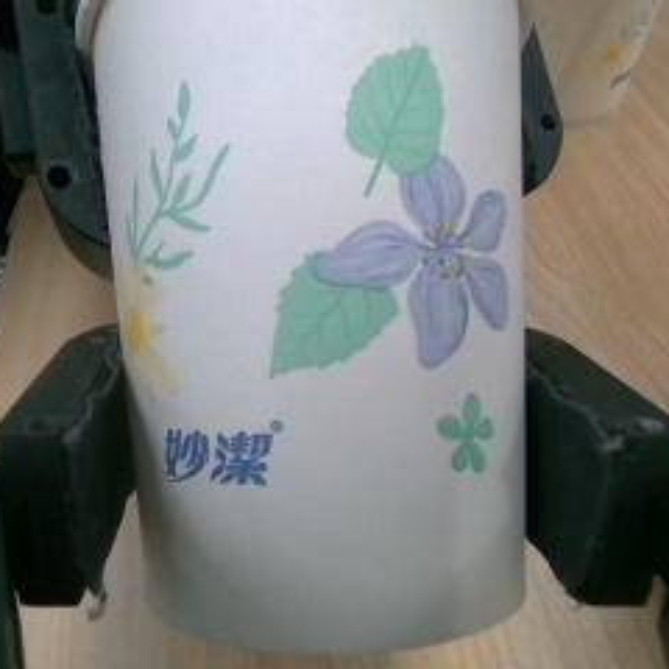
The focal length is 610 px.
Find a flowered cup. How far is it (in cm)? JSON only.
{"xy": [313, 118], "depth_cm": 6.8}
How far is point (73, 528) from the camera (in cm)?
6.9
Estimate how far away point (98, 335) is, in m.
0.093
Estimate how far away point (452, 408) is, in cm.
7.2
